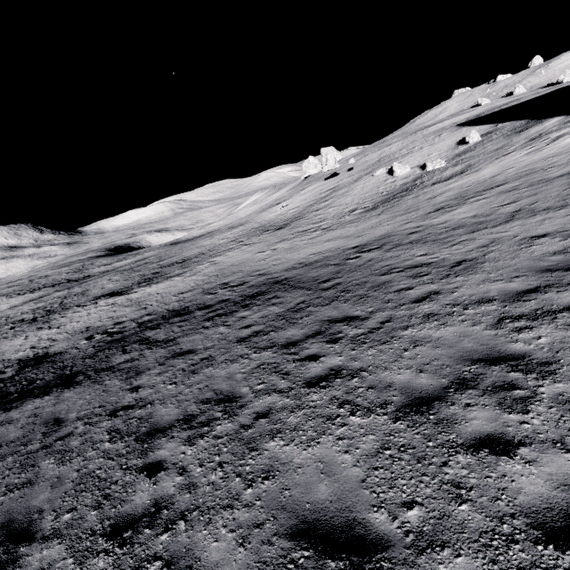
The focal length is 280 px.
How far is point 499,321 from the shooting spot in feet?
20.3

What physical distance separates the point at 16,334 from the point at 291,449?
1238 inches

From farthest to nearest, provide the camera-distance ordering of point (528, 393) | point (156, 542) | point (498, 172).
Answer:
1. point (498, 172)
2. point (528, 393)
3. point (156, 542)

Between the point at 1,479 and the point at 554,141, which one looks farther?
the point at 554,141

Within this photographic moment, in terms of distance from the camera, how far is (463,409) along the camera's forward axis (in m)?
4.56

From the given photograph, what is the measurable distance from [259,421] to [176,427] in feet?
6.96

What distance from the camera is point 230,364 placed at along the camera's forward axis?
8500 mm

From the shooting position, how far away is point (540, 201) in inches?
460

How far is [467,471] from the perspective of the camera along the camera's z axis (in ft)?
12.1

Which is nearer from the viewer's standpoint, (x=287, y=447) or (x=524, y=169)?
(x=287, y=447)

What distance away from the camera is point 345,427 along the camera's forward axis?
4.98 metres

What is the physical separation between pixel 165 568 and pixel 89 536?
1.75 metres

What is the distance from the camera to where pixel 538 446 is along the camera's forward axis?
146 inches

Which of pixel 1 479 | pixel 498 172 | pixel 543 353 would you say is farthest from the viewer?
pixel 498 172

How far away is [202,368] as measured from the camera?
888 centimetres

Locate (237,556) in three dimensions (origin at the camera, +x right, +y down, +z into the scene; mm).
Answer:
(-611, 3477, 3654)

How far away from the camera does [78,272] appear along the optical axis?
258 ft

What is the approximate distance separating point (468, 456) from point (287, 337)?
5.64 metres

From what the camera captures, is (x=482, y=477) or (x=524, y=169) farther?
(x=524, y=169)

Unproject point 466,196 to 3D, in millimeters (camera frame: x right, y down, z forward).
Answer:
(10404, -5087, 16359)

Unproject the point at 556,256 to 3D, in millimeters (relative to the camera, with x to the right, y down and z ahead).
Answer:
(7453, -771, 7832)

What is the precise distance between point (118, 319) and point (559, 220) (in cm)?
2362

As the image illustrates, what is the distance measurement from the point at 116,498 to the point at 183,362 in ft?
15.8
